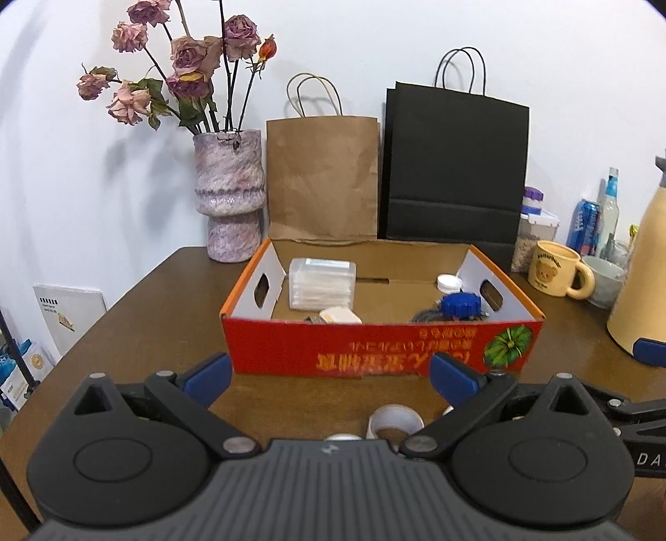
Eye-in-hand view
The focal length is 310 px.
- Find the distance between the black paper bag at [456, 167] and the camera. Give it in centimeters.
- 47.0 cm.
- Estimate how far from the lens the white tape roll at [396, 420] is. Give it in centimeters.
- 23.8 cm.
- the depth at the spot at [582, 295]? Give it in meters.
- 0.425 m.
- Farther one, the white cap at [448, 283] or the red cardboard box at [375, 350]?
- The white cap.
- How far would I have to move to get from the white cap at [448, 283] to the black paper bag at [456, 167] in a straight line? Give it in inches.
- 7.8 in.
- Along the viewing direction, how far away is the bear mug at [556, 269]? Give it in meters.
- 0.447 m.
